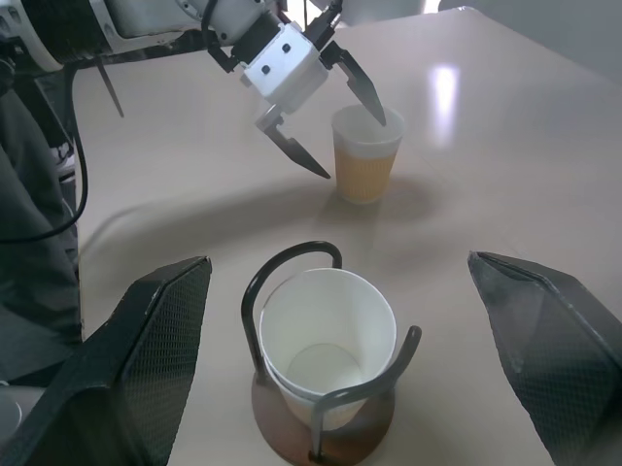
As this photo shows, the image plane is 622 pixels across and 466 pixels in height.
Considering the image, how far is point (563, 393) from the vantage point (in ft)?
0.220

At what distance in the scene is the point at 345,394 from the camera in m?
0.185

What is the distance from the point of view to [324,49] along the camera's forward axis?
0.305 metres

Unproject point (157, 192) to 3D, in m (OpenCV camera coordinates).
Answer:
(-0.167, -0.045, 0.432)

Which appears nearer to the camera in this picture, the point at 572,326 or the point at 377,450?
the point at 572,326

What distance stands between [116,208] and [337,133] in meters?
0.252

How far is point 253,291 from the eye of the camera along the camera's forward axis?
0.252 m

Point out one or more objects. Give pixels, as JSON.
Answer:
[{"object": "wire cup holder", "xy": [352, 394]}]

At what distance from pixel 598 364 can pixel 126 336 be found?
3.01 inches

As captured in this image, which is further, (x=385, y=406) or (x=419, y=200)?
(x=419, y=200)

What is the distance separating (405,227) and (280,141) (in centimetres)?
16.6

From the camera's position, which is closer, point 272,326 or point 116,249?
point 272,326

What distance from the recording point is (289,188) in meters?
0.438

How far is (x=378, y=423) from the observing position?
0.874 ft

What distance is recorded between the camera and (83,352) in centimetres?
6.1

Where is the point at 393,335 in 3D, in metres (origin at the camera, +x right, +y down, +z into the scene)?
(0.047, 0.055, 0.206)

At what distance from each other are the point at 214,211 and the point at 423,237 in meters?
0.222

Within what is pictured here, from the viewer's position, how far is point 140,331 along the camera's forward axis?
2.52 inches
